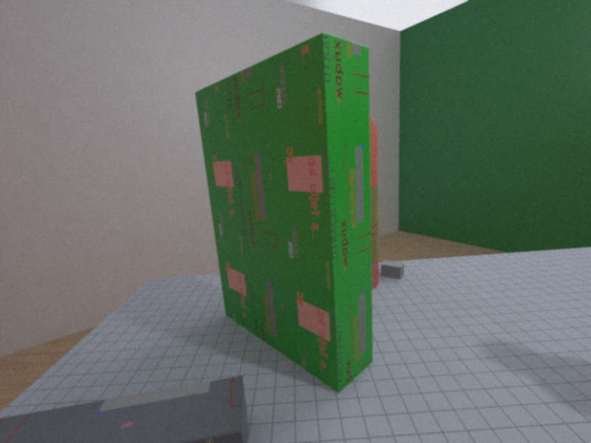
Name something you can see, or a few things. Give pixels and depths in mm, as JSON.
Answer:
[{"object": "box", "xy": [295, 202], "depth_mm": 246}, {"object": "block", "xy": [392, 269], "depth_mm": 471}]

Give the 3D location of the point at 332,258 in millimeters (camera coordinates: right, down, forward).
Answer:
(29, 29, 228)

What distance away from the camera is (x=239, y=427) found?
0.189 metres

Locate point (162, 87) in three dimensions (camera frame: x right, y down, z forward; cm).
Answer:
(-99.5, -100.6, 219.8)

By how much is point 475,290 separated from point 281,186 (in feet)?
1.107

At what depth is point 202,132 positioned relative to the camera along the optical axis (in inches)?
13.37

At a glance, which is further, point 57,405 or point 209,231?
point 209,231

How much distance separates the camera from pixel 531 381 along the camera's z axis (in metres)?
0.255

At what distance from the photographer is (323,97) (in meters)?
0.203

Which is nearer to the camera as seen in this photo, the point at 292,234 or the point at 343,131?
the point at 343,131

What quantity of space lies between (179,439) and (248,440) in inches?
2.33

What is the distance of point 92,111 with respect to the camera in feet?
6.503

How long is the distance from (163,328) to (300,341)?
20.0 centimetres

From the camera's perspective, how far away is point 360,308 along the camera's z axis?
26.4 centimetres

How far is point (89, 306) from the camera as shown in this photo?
84.13 inches

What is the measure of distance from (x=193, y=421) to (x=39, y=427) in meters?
0.106

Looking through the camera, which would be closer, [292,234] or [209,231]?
[292,234]

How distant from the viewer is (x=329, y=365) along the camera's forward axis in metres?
0.258
